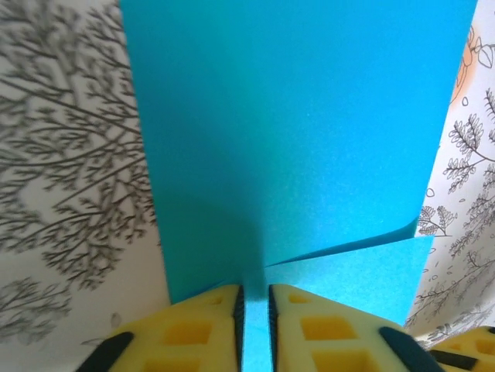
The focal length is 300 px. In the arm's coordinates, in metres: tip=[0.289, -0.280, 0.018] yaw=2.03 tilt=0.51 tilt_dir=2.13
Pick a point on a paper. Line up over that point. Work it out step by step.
Paper: at (294, 132)
Where the gripper would land: (252, 292)
Error right in the picture ≈ 0.014 m
Error up in the picture ≈ 0.050 m
Picture right, in the arm's axes = (cos(yaw), sin(yaw)) = (cos(2.03), sin(2.03)) = (-0.443, 0.896)
Picture up, in the arm's axes = (-sin(yaw), cos(yaw)) = (-0.896, -0.443)
Move = error right · picture right + error up · picture up = 0.014 · (-0.443, 0.896) + 0.050 · (-0.896, -0.443) = (-0.051, -0.010) m
Goal = tip + move = (0.289, -0.280) + (-0.051, -0.010) = (0.238, -0.290) m
Length of the move = √((-0.051)² + (-0.010)²) = 0.052 m
Lined up before moving (within 0.02 m)? 0.052 ≥ 0.02, so no
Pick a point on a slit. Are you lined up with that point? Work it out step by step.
Slit: at (396, 237)
Where the gripper would land: (252, 292)
Error right in the picture ≈ 0.067 m
Error up in the picture ≈ -0.001 m
Picture right, in the arm's axes = (cos(yaw), sin(yaw)) = (cos(2.03), sin(2.03)) = (-0.443, 0.896)
Picture up, in the arm's axes = (-sin(yaw), cos(yaw)) = (-0.896, -0.443)
Move = error right · picture right + error up · picture up = 0.067 · (-0.443, 0.896) + (-0.001) · (-0.896, -0.443) = (-0.029, 0.060) m
Goal = tip + move = (0.289, -0.280) + (-0.029, 0.060) = (0.260, -0.220) m
Length of the move = √((-0.029)² + 0.060²) = 0.067 m
Lined up (within 0.02 m)? 0.067 ≥ 0.02, so no
